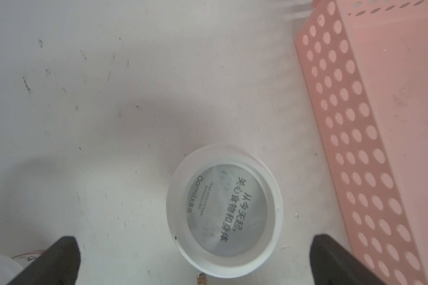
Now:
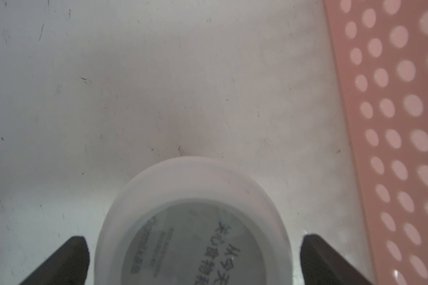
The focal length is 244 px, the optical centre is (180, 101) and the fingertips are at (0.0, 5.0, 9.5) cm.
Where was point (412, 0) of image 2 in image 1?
[341, 54]
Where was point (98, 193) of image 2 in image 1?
[147, 185]
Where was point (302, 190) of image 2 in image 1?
[292, 182]
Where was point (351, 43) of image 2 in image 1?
[316, 79]
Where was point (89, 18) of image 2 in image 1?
[141, 67]
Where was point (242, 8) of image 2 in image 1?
[243, 58]
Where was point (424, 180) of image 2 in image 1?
[362, 160]
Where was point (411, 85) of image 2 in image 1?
[347, 102]
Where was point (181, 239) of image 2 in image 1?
[217, 190]
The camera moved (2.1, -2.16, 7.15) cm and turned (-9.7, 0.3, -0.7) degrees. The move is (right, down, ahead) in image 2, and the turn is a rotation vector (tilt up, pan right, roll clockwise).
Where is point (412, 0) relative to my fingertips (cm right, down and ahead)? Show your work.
Same point in image 1: (341, 54)
Lens distortion: small
With the camera's turn undone = (341, 54) rotated by (9.7, -0.3, 0.7) degrees = (348, 12)
Disparity in x = 348 − 412 = -64 px
Pixels from centre = 348 − 180 = 168 px
Depth = (focal length × move right − pixels from centre × move ahead) / disparity = (244 × 2.1 − 168 × 7.15) / (-64) = (512.4 − 1201.2) / (-64) = -688.8 / (-64) = 10.8 cm
Right of the camera ≈ 10.3 cm
Down from the camera ≈ -4.3 cm
Offset = (right, down, depth) − fingertips = (10.3, -4.3, 10.8) − (0.0, 5.0, 9.5) = (10.3, -9.3, 1.3) cm
Between the fingers? no
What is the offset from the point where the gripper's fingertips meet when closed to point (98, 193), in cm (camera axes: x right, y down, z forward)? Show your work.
Same point in image 1: (147, 185)
Lens distortion: small
With the camera's turn undone = (147, 185) rotated by (9.7, -0.3, 0.7) degrees = (146, 141)
Disparity in y = 141 − 193 = -52 px
Pixels from centre = 141 − 101 = 40 px
Depth = (focal length × move down − pixels from centre × move ahead) / disparity = (244 × (-2.16) − 40 × 7.15) / (-52) = (-527.04 − 286) / (-52) = -813.04 / (-52) = 15.6 cm
Right of the camera ≈ -5.3 cm
Down from the camera ≈ 5.5 cm
Offset = (right, down, depth) − fingertips = (-5.3, 5.5, 15.6) − (0.0, 5.0, 9.5) = (-5.3, 0.5, 6.1) cm
Between the fingers? no
